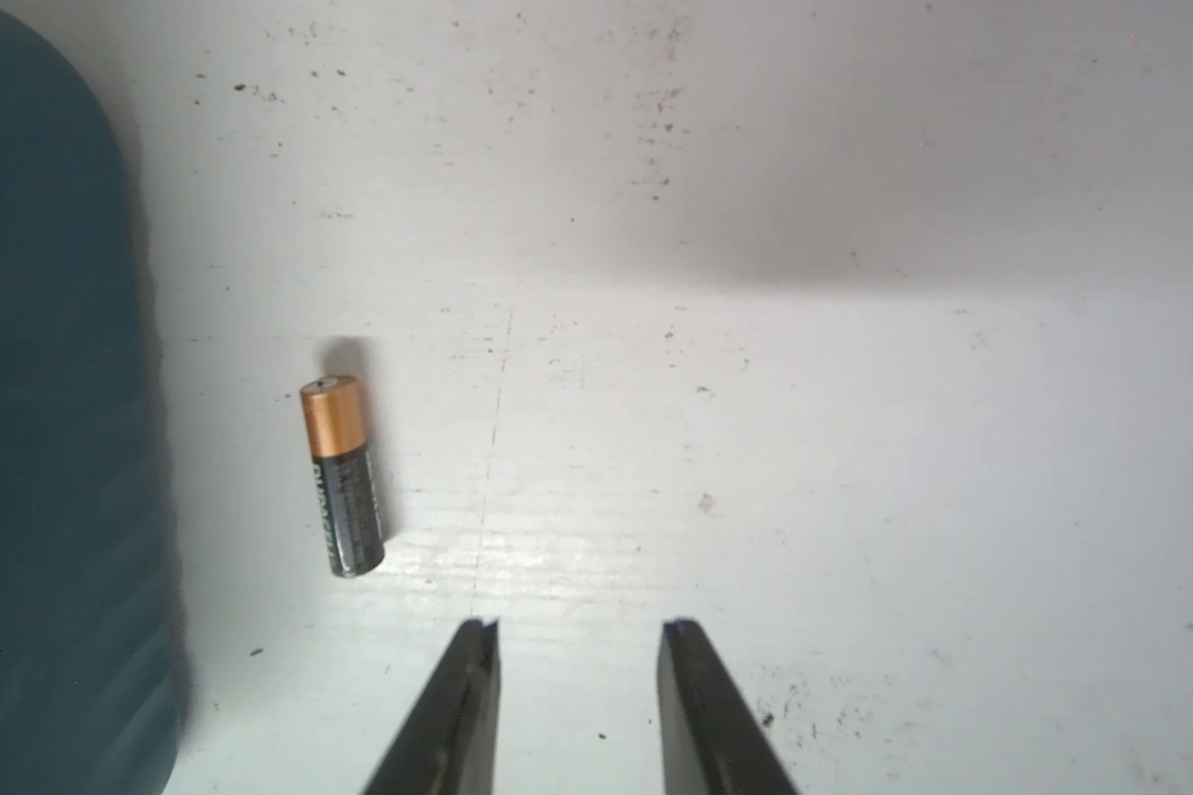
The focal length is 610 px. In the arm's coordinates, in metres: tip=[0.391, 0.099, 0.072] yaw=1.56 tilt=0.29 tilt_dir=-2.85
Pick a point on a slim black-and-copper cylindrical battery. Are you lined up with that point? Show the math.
Slim black-and-copper cylindrical battery: at (331, 400)
Going straight down, the gripper lands at: (587, 472)
Error right in the picture ≈ -0.062 m
Error up in the picture ≈ 0.019 m
Picture right, in the arm's axes = (cos(yaw), sin(yaw)) = (cos(1.56), sin(1.56)) = (0.011, 1.000)
Picture up, in the arm's axes = (-sin(yaw), cos(yaw)) = (-1.000, 0.011)
Move = error right * picture right + error up * picture up = -0.062 * (0.011, 1.000) + 0.019 * (-1.000, 0.011) = (-0.020, -0.062) m
New position = tip + move = (0.391, 0.099) + (-0.020, -0.062) = (0.371, 0.037) m
Distance to move = sqrt((-0.020)^2 + (-0.062)^2) = 0.065 m
Lined up (within 0.02 m)? 0.065 >= 0.02, so no
